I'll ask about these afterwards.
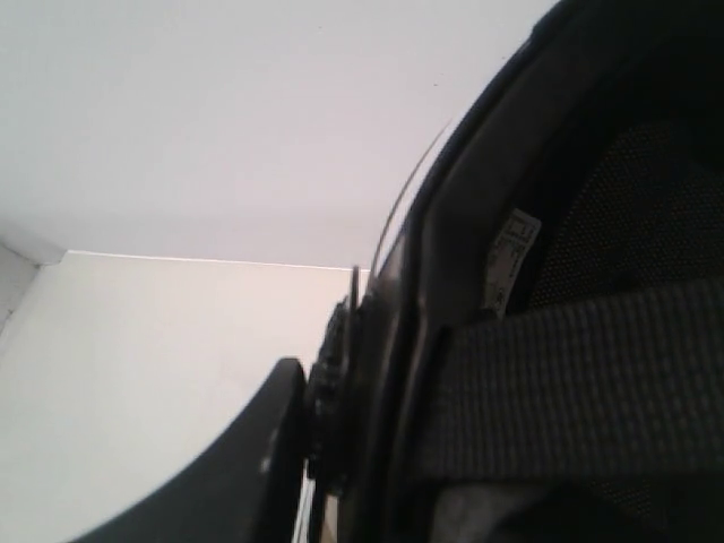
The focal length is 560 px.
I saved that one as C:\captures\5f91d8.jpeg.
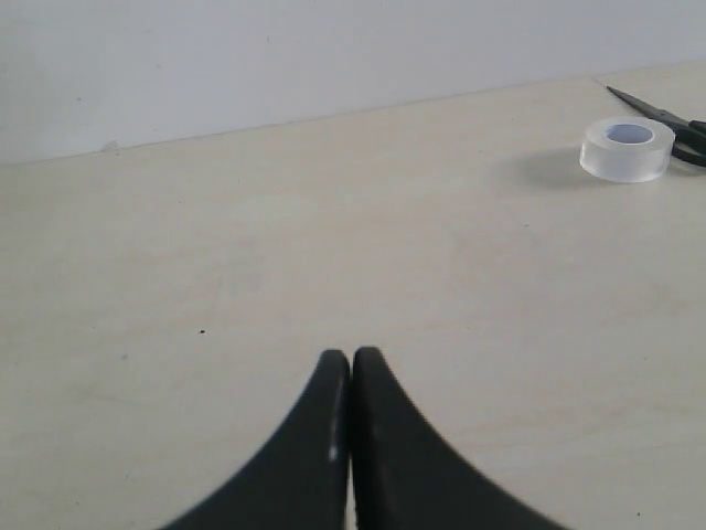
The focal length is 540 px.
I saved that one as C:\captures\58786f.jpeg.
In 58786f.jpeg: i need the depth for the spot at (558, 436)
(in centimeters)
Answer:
29.4 cm
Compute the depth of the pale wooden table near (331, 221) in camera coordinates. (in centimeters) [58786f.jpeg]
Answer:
48.8 cm
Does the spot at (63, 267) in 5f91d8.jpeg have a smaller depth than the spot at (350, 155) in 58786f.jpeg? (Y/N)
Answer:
N
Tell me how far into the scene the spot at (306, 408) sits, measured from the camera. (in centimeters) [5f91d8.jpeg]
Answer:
9.8 cm
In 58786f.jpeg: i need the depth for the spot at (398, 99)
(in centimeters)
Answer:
66.8 cm
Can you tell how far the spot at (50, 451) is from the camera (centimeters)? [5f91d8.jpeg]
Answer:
119.5 cm
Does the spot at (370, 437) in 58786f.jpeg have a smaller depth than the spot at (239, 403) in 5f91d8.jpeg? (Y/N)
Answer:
Y
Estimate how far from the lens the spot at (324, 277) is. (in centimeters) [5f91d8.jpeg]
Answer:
104.4 cm
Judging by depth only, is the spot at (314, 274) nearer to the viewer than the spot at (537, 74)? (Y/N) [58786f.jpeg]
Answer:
Y
